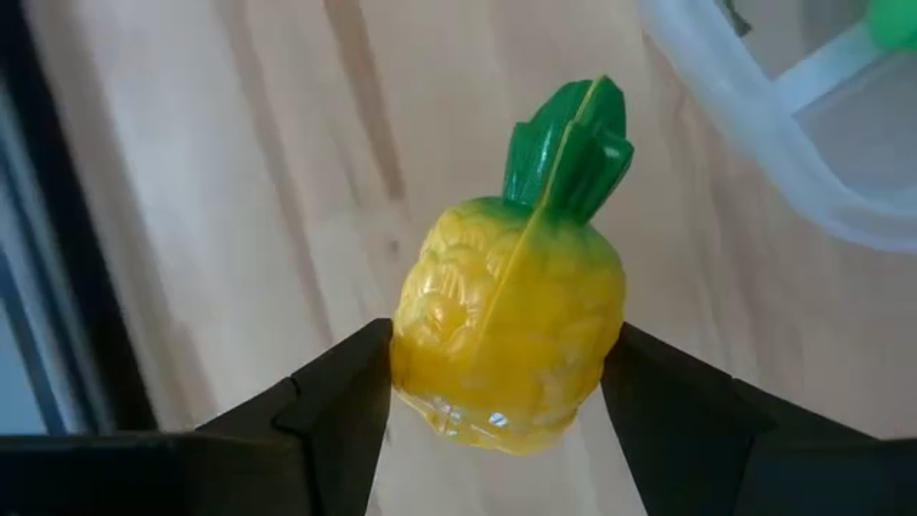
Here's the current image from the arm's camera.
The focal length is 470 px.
how long is the yellow toy pineapple at <510, 313>
Use inches. Roughly is fine. -> 3 in.
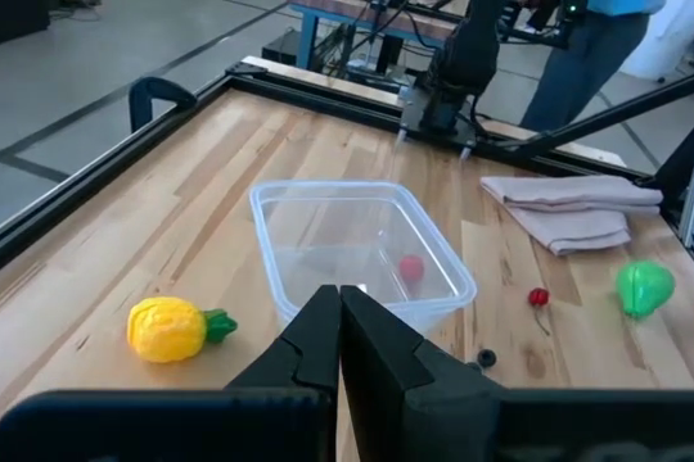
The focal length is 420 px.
how long is the yellow fruit at <171, 327>
Use inches. Roughly is fine. -> 3 in.
